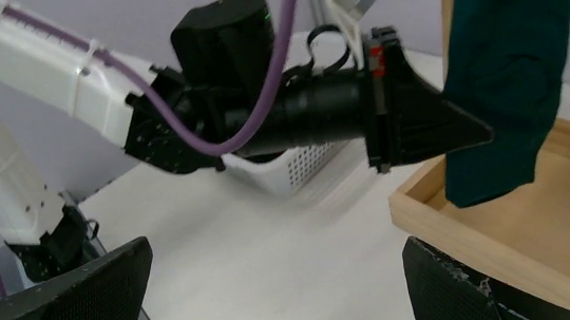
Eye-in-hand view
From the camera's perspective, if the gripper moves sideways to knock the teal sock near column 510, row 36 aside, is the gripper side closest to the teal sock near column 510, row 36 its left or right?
right

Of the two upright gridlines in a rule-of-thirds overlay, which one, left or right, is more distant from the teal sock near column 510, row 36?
left

